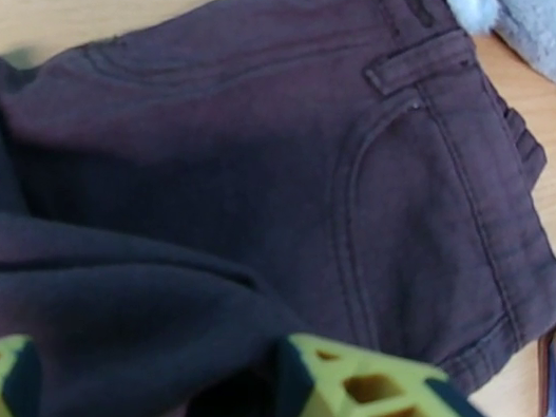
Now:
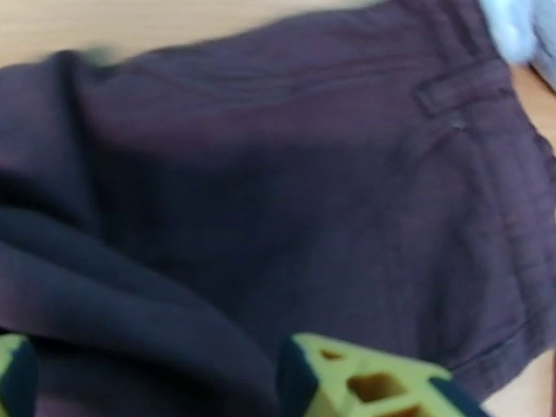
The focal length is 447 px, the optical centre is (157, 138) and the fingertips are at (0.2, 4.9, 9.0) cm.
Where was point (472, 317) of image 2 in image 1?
[441, 315]
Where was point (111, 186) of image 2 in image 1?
[36, 197]
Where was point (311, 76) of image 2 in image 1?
[245, 62]
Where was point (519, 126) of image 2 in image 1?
[485, 101]
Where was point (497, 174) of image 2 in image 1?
[463, 156]
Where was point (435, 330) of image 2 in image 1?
[399, 332]
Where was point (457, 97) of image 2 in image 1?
[412, 74]
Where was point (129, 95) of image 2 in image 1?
[49, 99]
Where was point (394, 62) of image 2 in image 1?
[338, 40]
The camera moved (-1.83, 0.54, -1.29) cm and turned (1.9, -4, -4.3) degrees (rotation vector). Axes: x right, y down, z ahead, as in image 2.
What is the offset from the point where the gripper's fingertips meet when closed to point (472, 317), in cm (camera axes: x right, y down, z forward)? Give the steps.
Same point in image 1: (441, 315)
Lens distortion: too large to triangulate
Depth ≈ 13.0 cm
Right of the camera ≈ 12.6 cm
Down from the camera ≈ 7.1 cm
Offset = (right, down, depth) - fingertips = (12.6, 7.1, 13.0) - (0.2, 4.9, 9.0) = (12.4, 2.2, 4.0) cm
Is that point where the fingertips would close? no
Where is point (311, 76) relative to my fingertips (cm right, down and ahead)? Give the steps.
Same point in image 1: (245, 62)
Lens distortion: too large to triangulate
Depth ≈ 18.4 cm
Right of the camera ≈ 6.7 cm
Down from the camera ≈ -2.7 cm
Offset = (right, down, depth) - fingertips = (6.7, -2.7, 18.4) - (0.2, 4.9, 9.0) = (6.5, -7.6, 9.4) cm
Is that point where the fingertips would close? no
